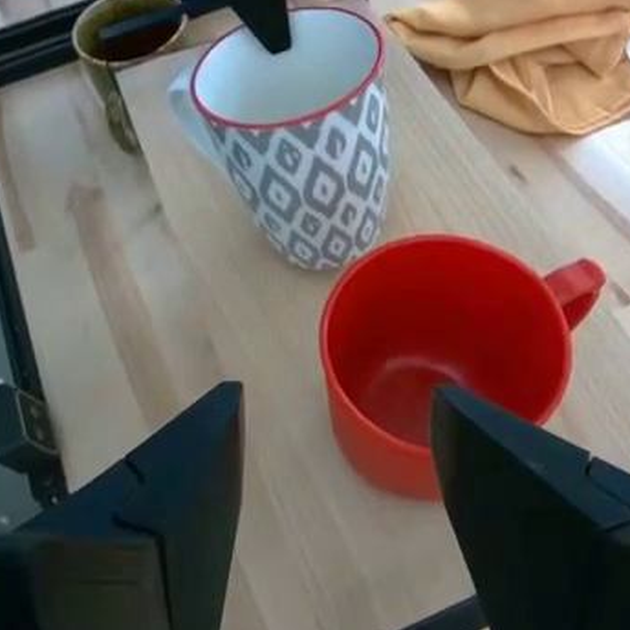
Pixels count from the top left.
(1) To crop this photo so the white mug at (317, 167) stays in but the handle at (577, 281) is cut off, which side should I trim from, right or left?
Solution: right
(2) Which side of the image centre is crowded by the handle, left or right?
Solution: right
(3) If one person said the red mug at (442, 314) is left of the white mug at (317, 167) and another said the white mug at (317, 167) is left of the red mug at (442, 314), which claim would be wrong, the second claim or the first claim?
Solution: the first claim
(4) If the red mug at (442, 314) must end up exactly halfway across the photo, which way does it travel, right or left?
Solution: left
